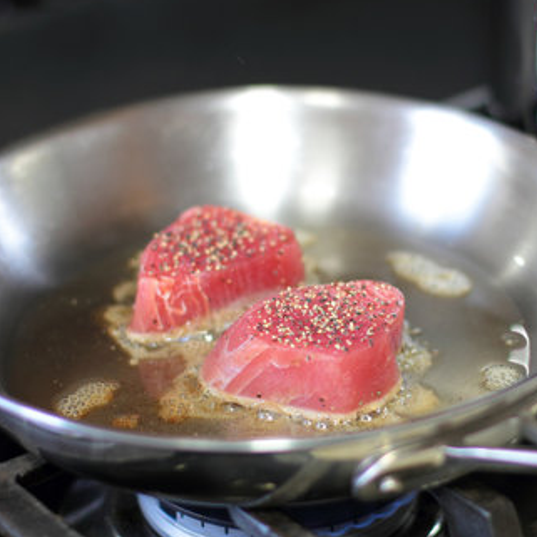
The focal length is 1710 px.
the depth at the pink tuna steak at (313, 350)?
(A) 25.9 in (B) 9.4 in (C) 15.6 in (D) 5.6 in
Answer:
(A) 25.9 in
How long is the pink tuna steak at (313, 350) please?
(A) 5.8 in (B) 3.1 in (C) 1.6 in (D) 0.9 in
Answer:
(B) 3.1 in
